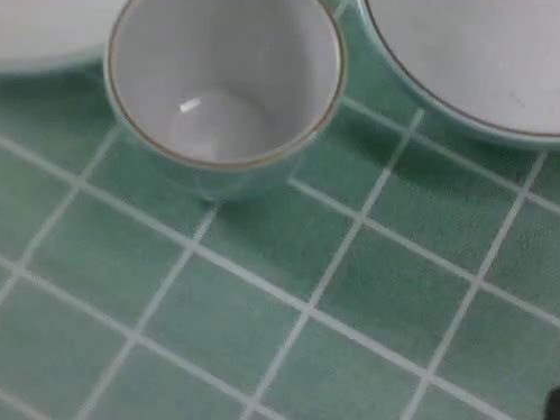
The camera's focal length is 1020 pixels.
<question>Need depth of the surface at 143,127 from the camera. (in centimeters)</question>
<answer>33.4</answer>
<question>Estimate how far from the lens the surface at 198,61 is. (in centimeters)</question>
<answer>36.1</answer>
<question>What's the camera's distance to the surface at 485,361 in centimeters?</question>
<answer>36.3</answer>
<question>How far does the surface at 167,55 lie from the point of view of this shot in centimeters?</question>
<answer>34.4</answer>
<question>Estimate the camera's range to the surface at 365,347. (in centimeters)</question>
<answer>36.2</answer>
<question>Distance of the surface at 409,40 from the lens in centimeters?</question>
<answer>39.2</answer>
